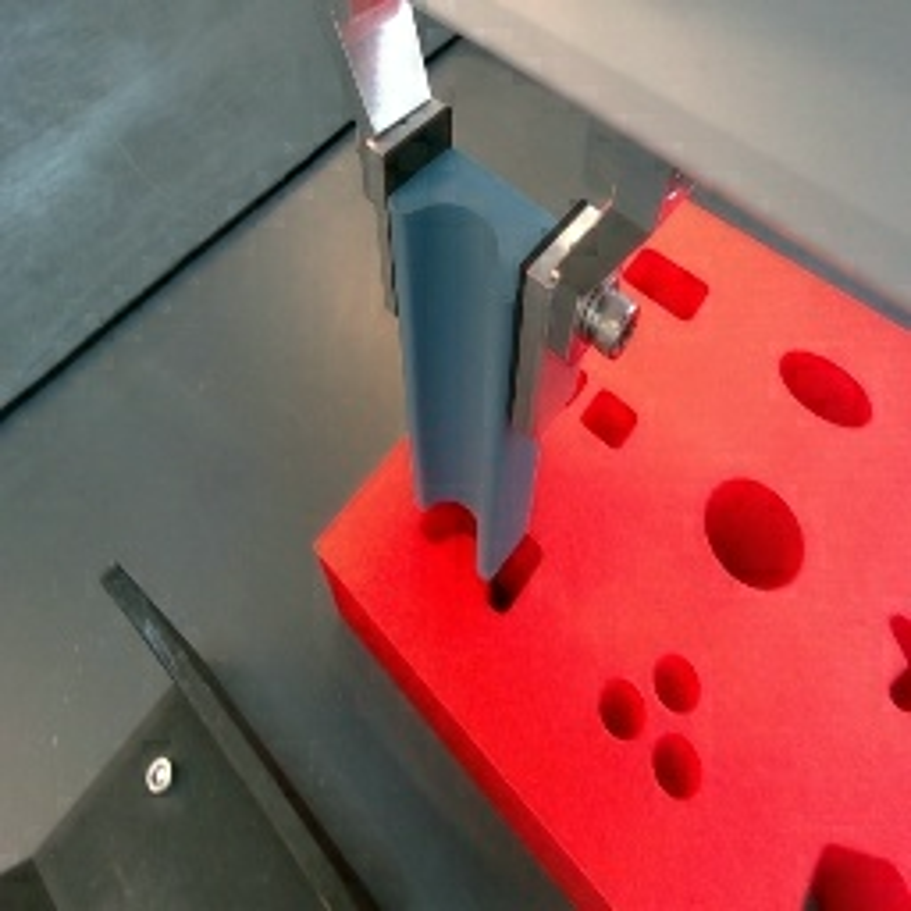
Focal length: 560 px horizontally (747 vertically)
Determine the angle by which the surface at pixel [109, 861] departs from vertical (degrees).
89 deg

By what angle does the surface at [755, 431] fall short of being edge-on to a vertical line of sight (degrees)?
90 deg

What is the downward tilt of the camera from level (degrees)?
56 deg

